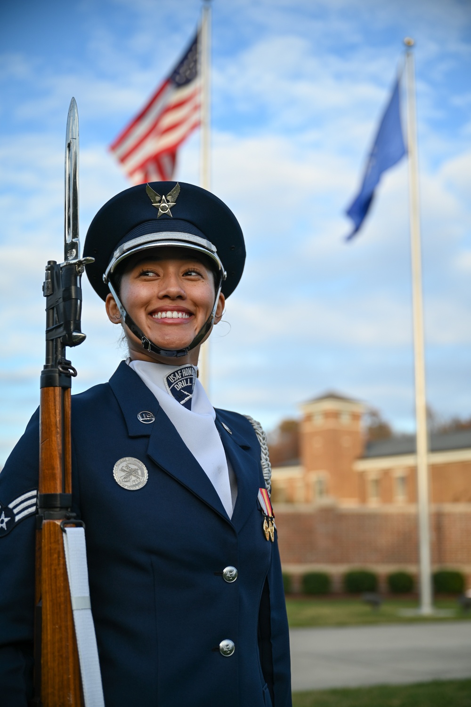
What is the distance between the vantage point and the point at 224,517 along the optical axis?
191 centimetres

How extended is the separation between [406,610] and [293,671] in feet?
31.5

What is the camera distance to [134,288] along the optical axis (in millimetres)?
2102

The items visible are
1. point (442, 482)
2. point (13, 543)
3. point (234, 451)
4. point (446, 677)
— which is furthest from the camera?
point (442, 482)

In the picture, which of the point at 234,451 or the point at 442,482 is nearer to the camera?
the point at 234,451

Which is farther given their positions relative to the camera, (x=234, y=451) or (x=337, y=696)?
(x=337, y=696)

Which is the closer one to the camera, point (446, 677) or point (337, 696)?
point (337, 696)

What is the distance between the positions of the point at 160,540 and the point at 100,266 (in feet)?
3.11

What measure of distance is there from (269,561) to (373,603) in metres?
17.1

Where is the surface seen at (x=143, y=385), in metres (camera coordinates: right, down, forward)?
(-0.26, 0.09, 2.11)

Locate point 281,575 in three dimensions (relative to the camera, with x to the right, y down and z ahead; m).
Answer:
(0.15, 0.72, 2.40)

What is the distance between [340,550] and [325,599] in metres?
3.27

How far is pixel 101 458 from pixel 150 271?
568 millimetres

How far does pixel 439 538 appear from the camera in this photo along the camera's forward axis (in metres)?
27.7

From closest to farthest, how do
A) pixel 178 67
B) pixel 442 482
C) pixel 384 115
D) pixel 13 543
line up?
pixel 13 543 < pixel 178 67 < pixel 384 115 < pixel 442 482

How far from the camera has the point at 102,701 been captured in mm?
1589

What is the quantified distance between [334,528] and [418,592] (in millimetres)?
3745

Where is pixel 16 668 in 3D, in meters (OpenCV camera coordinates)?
(-0.47, 0.68, 1.60)

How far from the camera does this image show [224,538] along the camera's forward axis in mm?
1900

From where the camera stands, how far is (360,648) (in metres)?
10.4

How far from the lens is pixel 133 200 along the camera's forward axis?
87.5 inches

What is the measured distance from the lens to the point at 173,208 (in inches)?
87.9

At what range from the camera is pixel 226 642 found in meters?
1.84
